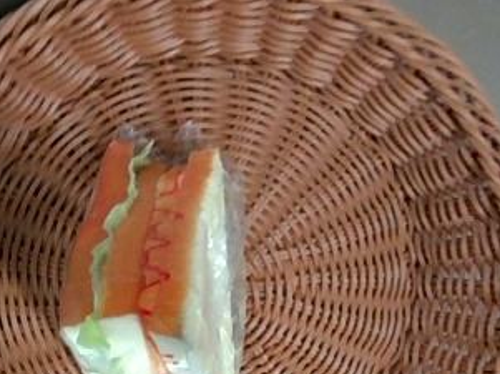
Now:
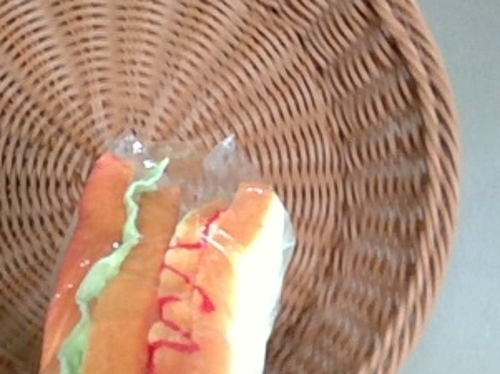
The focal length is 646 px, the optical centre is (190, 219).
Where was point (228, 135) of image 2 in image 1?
[313, 250]
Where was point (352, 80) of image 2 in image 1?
[440, 217]
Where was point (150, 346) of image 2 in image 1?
moved
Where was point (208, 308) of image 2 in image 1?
moved
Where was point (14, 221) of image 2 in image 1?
hidden
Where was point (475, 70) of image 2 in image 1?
out of view
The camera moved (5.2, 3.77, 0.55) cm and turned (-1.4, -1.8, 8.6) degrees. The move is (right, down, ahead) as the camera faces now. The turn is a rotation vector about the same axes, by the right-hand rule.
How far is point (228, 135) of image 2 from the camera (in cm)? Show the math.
Same point in image 1: (313, 250)
Lens distortion: small
Without the rotation = (313, 250) rotated by (1.4, 1.8, -8.6) degrees = (336, 214)
Shift in x = 336 - 228 = 108 px
Pixels from centre = 336 - 190 = 146 px
Depth = (focal length × move right - pixels from centre × move ahead) / shift = (646 × 5.2 - 146 × 0.55) / 108 = (3359.2 - 80.3) / 108 = 3278.9 / 108 = 30.4 cm
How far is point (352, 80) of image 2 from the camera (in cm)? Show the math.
Same point in image 1: (440, 217)
Lens distortion: small
Without the rotation = (440, 217) rotated by (1.4, 1.8, -8.6) degrees = (459, 162)
Shift in x = 459 - 352 = 107 px
Pixels from centre = 459 - 190 = 269 px
Depth = (focal length × move right - pixels from centre × move ahead) / shift = (646 × 5.2 - 269 × 0.55) / 107 = (3359.2 - 147.95) / 107 = 3211.25 / 107 = 30.0 cm
